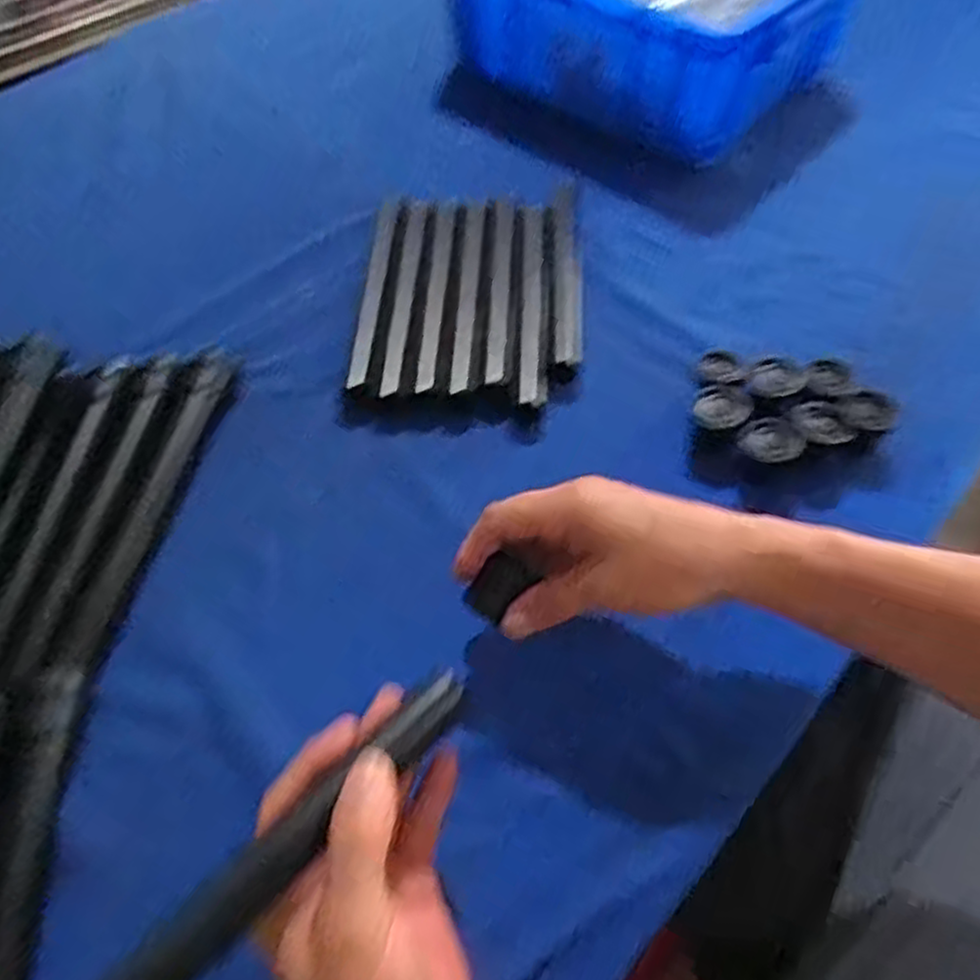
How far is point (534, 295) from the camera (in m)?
0.590
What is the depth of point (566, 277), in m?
0.626
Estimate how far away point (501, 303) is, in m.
0.598
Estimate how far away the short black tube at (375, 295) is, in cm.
61.6
